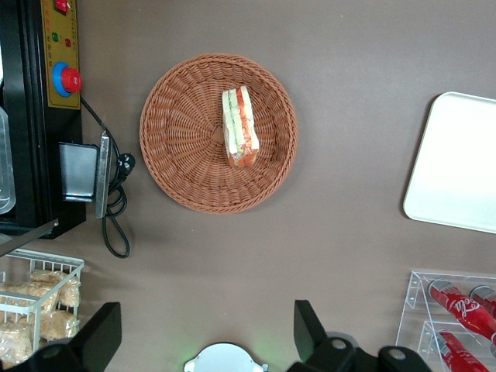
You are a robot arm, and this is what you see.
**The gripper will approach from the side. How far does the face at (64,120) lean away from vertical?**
1°.

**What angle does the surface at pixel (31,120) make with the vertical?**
35°.

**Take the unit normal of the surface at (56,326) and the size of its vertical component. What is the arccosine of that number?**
14°.

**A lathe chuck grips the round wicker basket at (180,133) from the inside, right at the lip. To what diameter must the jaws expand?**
271 millimetres.

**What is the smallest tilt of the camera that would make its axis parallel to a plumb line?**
11°.

